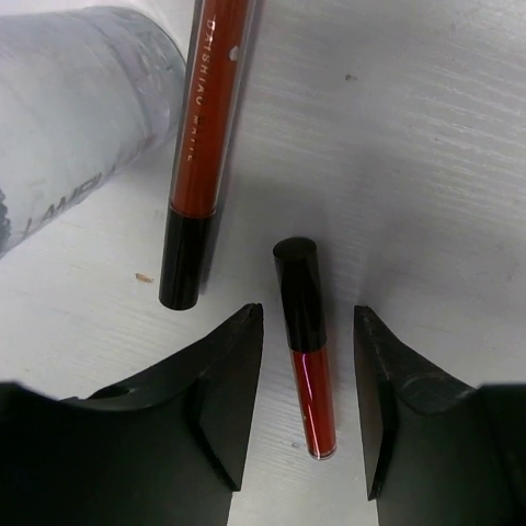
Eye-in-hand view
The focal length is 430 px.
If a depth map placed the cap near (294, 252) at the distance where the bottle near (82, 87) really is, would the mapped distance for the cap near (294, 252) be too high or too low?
Too low.

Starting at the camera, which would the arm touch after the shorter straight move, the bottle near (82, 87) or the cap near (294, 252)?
The bottle.

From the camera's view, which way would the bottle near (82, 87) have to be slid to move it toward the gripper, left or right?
Right.

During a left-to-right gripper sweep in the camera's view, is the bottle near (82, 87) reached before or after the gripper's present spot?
Before.

